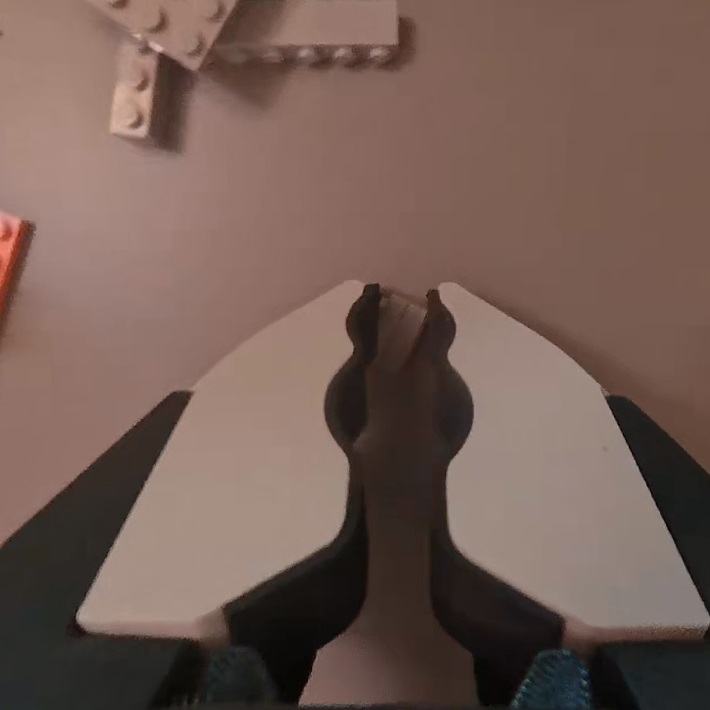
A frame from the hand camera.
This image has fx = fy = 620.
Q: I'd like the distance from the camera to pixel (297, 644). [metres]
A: 0.073 m.
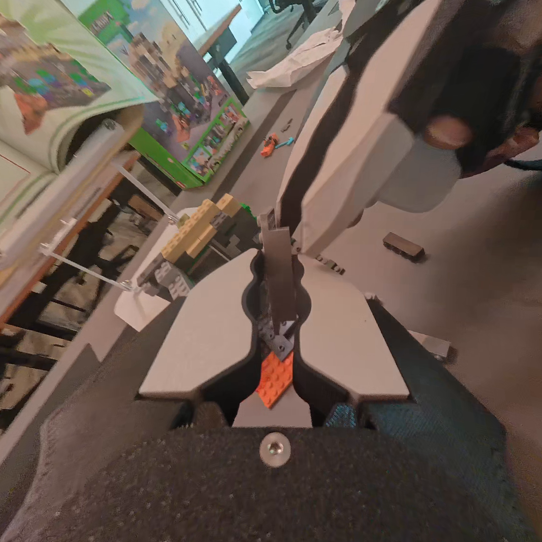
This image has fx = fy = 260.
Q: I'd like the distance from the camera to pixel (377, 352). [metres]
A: 0.073 m.
